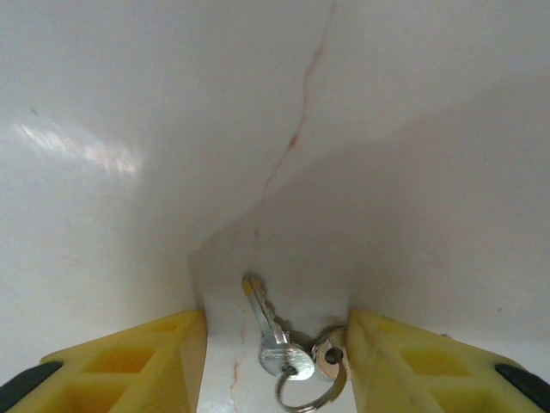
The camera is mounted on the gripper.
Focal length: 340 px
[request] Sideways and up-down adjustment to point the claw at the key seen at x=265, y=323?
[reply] Shift it 0.4 centimeters to the left and 0.3 centimeters up.
